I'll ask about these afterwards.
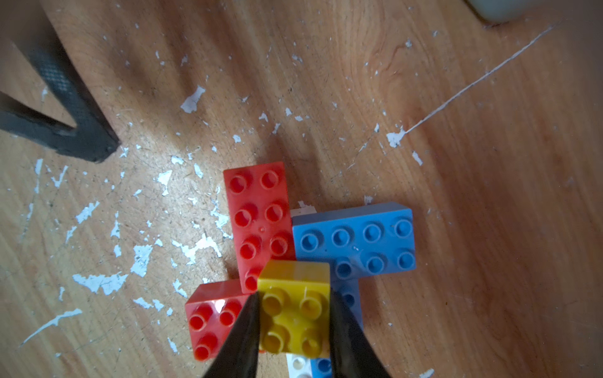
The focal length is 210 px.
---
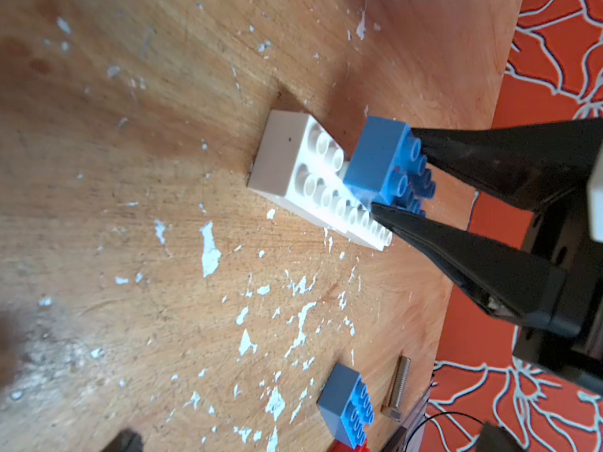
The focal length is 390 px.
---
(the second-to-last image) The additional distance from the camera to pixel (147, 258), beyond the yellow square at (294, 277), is 5.7 cm.
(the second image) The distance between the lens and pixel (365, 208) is 19.5 cm.
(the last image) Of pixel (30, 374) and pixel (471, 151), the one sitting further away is pixel (471, 151).
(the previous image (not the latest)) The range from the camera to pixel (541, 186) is 14.0 cm.
